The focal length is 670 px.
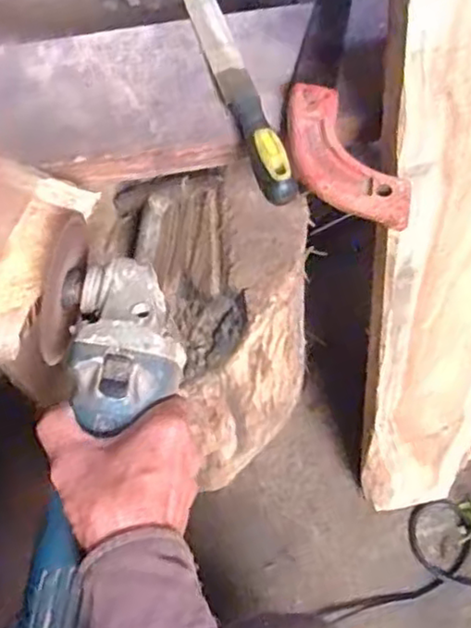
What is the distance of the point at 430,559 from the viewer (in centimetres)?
85.1

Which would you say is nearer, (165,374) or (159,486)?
(159,486)

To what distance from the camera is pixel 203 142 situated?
537mm

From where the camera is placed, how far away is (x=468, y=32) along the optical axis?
44.9 centimetres

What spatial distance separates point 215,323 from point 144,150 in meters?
0.168

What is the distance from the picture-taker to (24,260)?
45.1cm

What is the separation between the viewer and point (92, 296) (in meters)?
0.446

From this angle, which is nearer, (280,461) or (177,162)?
(177,162)

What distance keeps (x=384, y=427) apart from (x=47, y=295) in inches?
16.83

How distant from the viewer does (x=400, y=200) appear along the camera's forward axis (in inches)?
18.88

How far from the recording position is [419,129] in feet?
1.605

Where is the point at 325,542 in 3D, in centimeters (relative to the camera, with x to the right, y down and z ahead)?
(11.6, 29.7, 86.3)

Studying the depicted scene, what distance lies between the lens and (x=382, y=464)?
78.8 cm

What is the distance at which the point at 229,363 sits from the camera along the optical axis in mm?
604

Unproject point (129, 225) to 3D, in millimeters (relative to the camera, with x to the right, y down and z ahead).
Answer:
(-116, -96, 722)

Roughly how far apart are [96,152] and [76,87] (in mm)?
77

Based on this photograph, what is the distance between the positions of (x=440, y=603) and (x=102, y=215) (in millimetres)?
627

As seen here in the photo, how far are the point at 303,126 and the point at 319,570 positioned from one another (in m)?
0.577

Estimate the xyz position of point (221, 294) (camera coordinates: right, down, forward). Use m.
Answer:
(-0.013, -0.018, 0.604)

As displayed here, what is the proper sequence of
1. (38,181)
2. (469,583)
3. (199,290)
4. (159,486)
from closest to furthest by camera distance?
1. (159,486)
2. (38,181)
3. (199,290)
4. (469,583)

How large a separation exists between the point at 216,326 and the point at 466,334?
24.8 cm

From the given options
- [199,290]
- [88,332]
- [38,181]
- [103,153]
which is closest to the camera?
[88,332]
